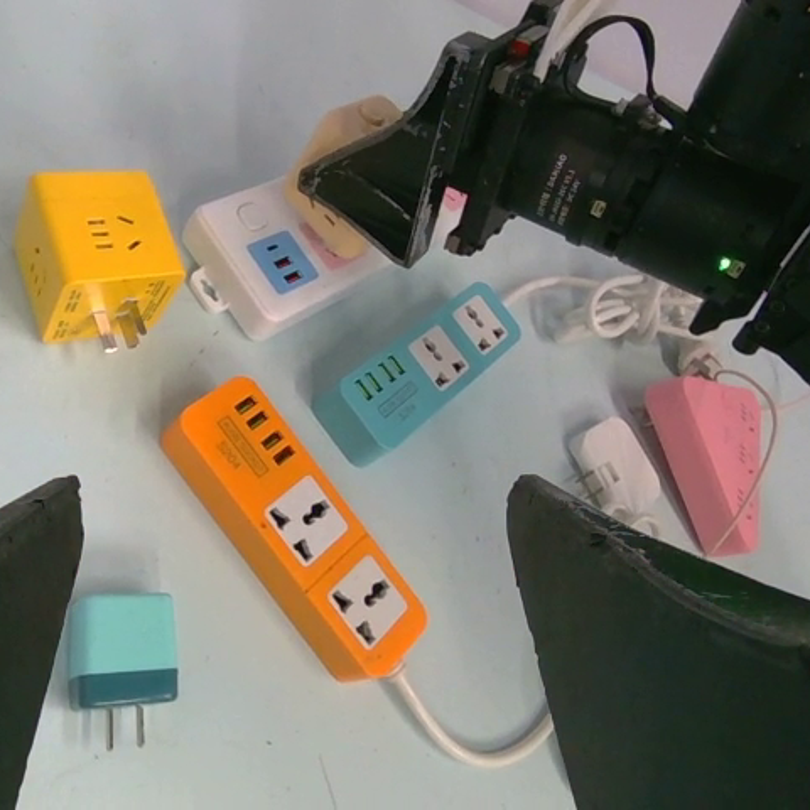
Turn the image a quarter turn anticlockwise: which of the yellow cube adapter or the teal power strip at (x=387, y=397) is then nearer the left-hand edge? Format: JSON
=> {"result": "the yellow cube adapter"}
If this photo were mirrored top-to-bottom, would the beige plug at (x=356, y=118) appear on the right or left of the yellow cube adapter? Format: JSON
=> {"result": "right"}
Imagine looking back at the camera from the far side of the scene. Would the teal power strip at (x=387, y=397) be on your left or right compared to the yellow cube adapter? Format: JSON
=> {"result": "left"}
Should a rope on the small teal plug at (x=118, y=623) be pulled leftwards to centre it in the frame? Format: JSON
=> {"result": "no"}
